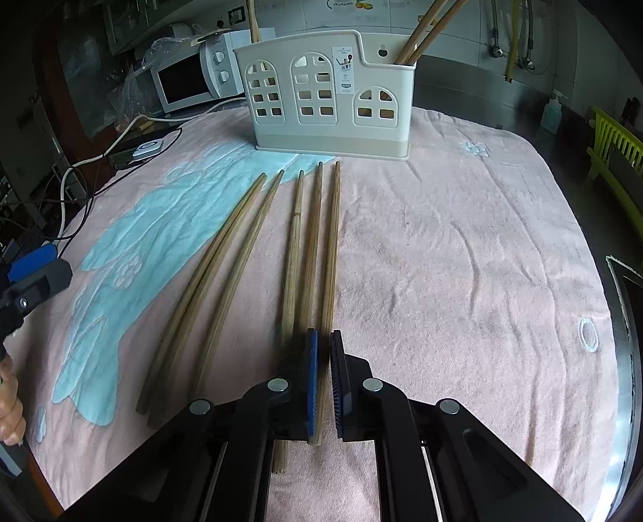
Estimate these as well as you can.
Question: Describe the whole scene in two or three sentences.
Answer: Several wooden chopsticks lie on a pale pink cloth with a light blue patch, and a black gripper reaches in from the bottom with its jaws over some of them. A pale plastic holder with cut-out windows stands at the back of the cloth with a few more sticks in it. Behind it are a small white appliance, a tiled wall and a dark countertop.

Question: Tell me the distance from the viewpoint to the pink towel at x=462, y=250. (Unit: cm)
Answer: 16.1 centimetres from the camera.

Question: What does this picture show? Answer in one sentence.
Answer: A black gripper is positioned over wooden chopsticks spread on a pink cloth, in front of a pale plastic utensil holder.

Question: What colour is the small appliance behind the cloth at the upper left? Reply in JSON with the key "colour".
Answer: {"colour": "white"}

